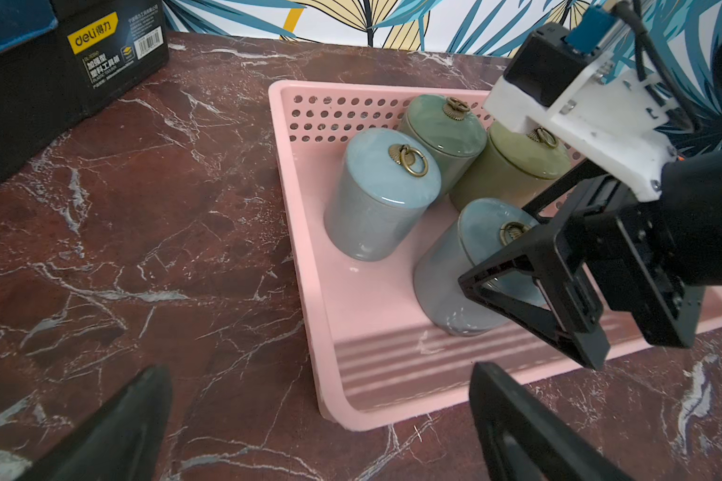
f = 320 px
[request] As seen in the frame, on which horizontal side of the green canister located at column 441, row 123 are the fingertips?
[reply] left
[request] To reach the pink basket located at column 391, row 366 in this image, which way should the blue tea canister located at column 387, row 189 go vertically?
[reply] down
[request] In image terms, is the needed movement of the blue tea canister located at column 387, row 189 to the left or to the right to align it with the gripper?
[reply] left
